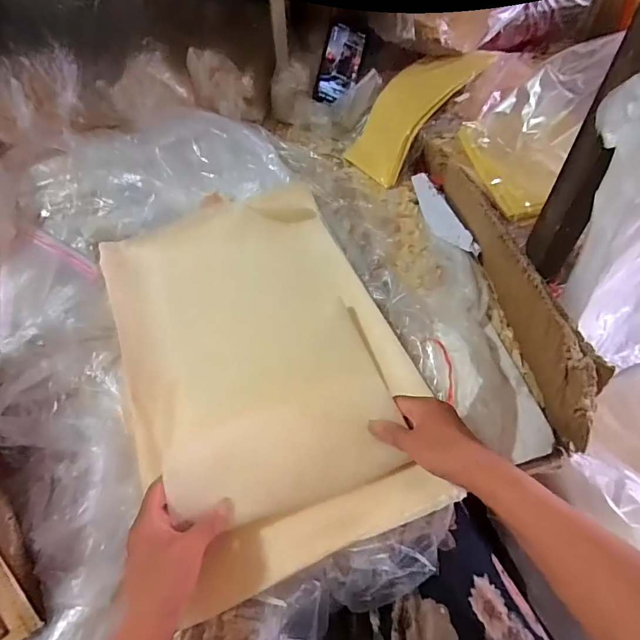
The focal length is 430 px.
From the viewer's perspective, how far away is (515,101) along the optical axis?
58.9 cm

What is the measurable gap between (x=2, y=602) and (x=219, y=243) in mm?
455

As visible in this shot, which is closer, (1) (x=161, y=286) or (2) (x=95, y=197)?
(1) (x=161, y=286)

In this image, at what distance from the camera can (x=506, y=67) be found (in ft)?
2.262

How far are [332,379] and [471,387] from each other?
15.5 centimetres

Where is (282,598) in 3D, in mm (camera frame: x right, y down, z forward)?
(-36, 267, 418)

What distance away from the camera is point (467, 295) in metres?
0.564

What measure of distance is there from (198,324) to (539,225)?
0.434 metres

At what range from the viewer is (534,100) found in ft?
1.909

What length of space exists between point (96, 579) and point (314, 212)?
50.6 centimetres

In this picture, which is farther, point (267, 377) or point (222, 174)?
point (222, 174)

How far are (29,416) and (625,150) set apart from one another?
59.2cm

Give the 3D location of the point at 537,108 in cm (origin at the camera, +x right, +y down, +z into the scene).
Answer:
(29.2, -28.5, 58.5)

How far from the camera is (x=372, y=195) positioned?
706 millimetres

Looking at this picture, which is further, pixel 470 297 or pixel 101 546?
pixel 470 297

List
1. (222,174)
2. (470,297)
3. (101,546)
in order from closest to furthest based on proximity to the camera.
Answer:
1. (101,546)
2. (470,297)
3. (222,174)

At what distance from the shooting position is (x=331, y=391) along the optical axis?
18.98 inches

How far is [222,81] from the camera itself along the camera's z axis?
2.527ft

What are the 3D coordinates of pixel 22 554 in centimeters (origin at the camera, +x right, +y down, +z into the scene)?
(-27.2, 21.4, 39.8)

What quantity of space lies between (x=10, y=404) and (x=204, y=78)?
618 mm

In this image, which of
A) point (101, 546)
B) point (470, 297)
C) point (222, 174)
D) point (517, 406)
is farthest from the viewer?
point (222, 174)

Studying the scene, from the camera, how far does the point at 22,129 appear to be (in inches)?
29.40

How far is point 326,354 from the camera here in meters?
0.511
